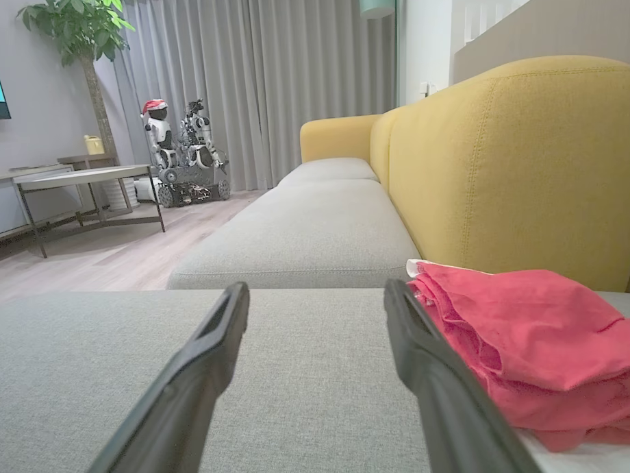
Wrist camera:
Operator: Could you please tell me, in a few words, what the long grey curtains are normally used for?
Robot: Blocking light and giving privacy
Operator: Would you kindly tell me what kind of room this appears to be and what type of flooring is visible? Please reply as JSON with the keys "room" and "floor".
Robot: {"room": "living room", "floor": "light wood-look flooring"}
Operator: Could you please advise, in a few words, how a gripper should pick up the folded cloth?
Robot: Pinch all the layers gently together
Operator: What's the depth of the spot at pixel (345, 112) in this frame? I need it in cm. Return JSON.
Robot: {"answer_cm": 367.3}
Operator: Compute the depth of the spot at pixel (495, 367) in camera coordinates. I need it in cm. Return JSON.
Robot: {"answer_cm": 20.6}
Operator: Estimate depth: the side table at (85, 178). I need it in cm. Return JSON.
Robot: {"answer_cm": 195.9}
